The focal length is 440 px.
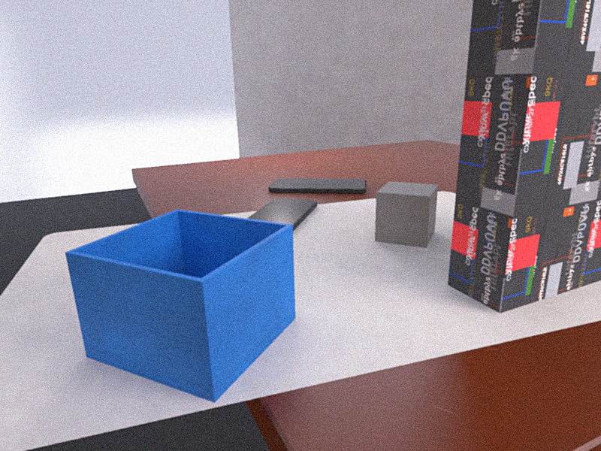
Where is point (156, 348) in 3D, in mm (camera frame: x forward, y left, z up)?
(261, 85, -73)

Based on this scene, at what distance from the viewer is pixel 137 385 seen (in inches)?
10.56

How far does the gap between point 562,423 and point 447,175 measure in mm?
633

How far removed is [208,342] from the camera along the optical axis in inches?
9.45

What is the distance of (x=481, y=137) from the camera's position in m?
0.328

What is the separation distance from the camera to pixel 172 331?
250 millimetres

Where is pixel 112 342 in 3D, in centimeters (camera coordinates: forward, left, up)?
(27.9, 11.9, -7.4)

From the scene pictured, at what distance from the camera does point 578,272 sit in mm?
369

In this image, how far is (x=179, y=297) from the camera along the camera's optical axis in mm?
239

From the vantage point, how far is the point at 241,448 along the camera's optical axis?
51.90 inches

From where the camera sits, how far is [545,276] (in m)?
0.350

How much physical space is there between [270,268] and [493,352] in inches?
6.23

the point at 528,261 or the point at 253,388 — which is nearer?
the point at 253,388

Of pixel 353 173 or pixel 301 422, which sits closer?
pixel 301 422

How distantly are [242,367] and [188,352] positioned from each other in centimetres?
4.1

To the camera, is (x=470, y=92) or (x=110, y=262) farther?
(x=470, y=92)

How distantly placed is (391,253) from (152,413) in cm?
28.9
